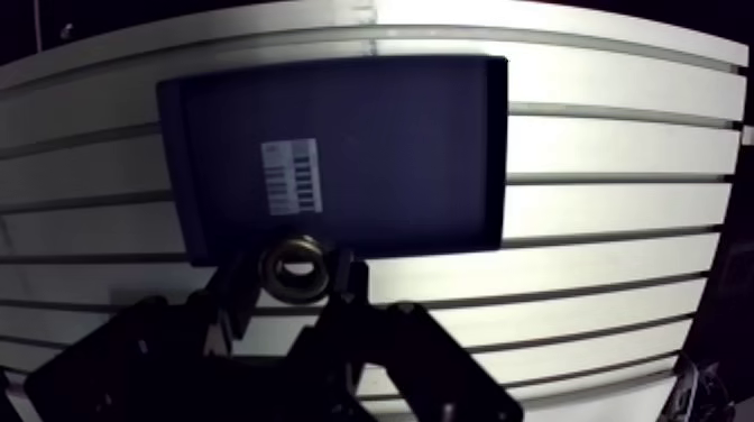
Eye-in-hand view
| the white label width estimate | 36 millimetres |
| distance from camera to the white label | 271 millimetres |
